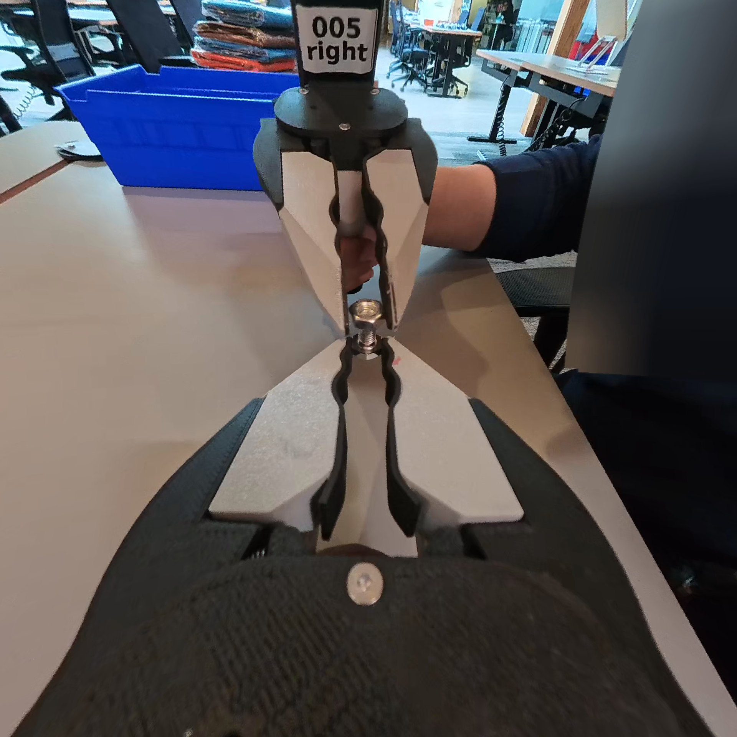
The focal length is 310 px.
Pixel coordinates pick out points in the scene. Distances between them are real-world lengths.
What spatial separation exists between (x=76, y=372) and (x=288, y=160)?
0.21 meters

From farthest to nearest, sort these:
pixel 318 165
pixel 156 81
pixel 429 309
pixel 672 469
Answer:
pixel 156 81, pixel 429 309, pixel 672 469, pixel 318 165

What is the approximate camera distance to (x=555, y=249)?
33.2cm

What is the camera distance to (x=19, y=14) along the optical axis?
2.46 m

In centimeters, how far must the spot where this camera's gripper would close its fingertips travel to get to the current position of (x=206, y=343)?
15.7

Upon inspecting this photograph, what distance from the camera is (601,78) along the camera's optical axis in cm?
169.4

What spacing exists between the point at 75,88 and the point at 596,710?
2.013ft

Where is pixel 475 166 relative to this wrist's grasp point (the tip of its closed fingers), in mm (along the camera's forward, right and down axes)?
(138, 101, -175)

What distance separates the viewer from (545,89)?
204.9 centimetres

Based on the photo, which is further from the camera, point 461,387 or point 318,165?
point 461,387

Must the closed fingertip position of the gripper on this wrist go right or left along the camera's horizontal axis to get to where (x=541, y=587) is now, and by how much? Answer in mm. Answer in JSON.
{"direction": "right", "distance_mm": 30}

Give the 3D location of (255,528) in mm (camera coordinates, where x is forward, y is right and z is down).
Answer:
(61, -22, 32)

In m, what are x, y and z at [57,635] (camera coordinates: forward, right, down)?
(0.131, -0.131, 0.113)

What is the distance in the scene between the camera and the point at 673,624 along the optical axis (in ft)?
0.47

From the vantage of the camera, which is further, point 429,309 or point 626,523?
point 429,309

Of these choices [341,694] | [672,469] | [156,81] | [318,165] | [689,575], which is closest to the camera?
[341,694]

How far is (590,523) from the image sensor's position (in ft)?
0.20

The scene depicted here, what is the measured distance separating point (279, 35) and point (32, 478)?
1.81 m

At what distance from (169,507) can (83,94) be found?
0.56 meters

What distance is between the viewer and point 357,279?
233 mm

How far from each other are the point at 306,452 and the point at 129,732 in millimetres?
48

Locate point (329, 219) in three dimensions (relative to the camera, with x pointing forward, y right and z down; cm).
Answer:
(13.5, -1.7, -6.5)

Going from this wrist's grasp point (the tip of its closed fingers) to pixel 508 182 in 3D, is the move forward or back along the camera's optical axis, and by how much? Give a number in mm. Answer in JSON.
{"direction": "forward", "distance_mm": 136}

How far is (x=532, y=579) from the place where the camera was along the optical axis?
0.05 meters

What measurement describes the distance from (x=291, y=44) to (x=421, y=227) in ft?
5.89

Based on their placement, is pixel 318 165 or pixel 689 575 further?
pixel 689 575

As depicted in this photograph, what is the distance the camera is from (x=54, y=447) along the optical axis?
0.18m
